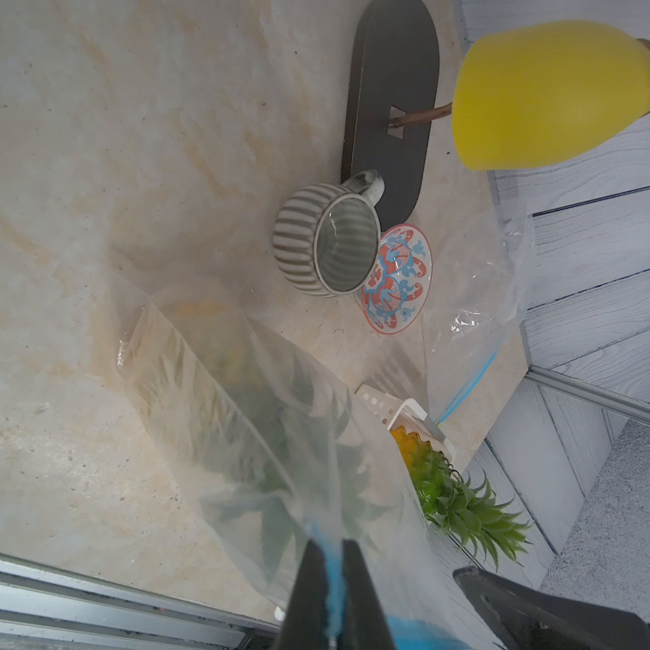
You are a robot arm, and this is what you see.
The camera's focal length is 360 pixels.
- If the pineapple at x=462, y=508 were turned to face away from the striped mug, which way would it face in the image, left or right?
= right
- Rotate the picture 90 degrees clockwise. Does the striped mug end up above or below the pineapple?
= above
